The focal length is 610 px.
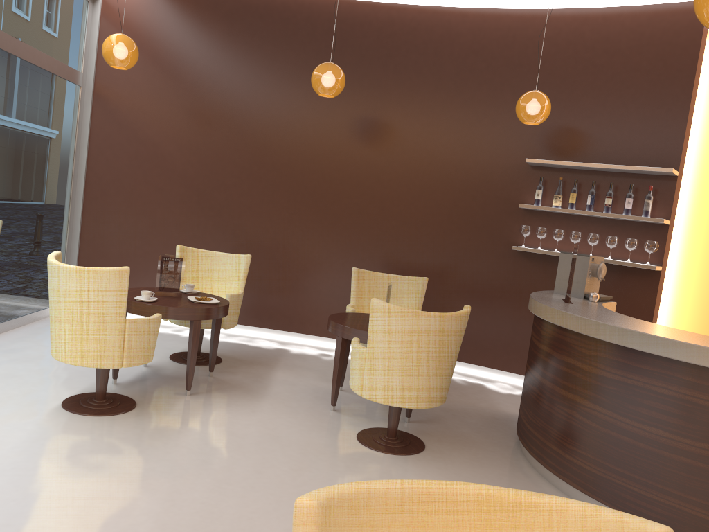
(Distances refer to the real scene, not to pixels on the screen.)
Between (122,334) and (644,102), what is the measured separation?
196 inches

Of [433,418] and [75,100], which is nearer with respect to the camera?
[433,418]

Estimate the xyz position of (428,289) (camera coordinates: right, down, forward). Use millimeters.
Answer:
(807, 251, 6658)

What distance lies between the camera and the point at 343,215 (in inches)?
268

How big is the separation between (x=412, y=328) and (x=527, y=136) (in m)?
3.31

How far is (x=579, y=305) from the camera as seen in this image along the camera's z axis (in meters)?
4.23

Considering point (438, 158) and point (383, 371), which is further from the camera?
point (438, 158)

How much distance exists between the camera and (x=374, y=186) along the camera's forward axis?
22.1 feet

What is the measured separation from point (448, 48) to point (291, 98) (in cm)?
177

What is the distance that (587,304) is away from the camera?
439 centimetres

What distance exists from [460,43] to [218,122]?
2.75m

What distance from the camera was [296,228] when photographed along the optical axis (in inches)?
271

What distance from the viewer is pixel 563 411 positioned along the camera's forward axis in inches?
149

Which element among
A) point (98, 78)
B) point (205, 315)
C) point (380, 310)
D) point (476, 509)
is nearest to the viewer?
point (476, 509)

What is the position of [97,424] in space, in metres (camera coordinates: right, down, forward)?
(-1.62, 1.00, 3.87)

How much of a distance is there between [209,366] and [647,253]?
4104 mm

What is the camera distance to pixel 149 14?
265 inches

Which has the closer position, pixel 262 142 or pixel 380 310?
pixel 380 310

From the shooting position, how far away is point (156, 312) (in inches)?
176

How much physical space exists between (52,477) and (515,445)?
3062 mm

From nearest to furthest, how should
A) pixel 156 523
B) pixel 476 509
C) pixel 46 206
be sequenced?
pixel 476 509 < pixel 156 523 < pixel 46 206

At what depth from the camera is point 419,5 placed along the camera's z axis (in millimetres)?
6520

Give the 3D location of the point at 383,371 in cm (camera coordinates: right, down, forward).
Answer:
(19, 67, 388)
